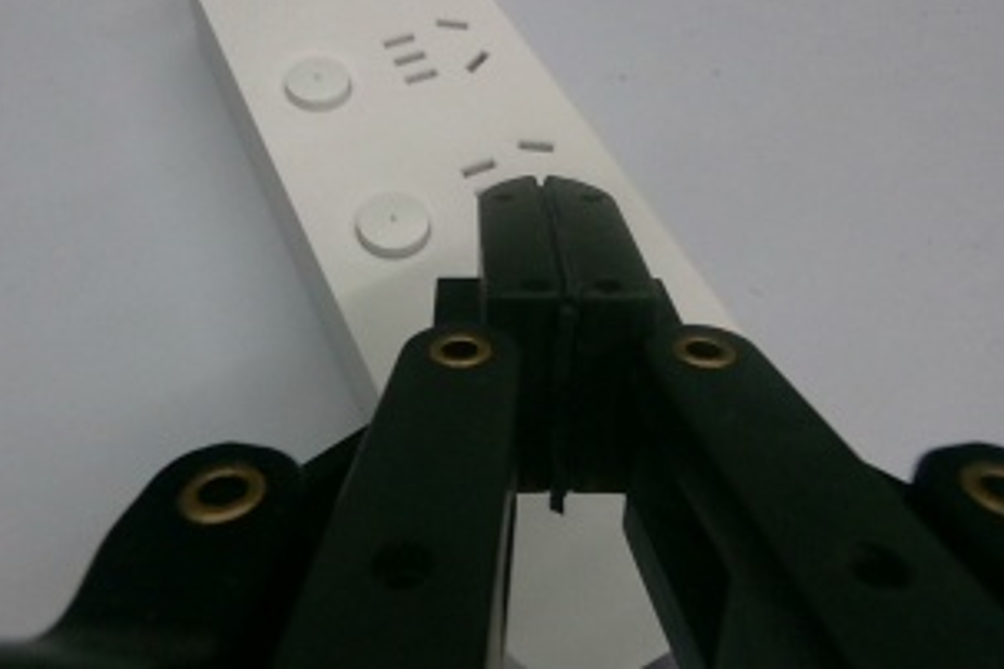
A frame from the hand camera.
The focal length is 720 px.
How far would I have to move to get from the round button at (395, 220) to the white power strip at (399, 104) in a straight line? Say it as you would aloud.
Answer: three centimetres
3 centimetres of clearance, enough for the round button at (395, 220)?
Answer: yes
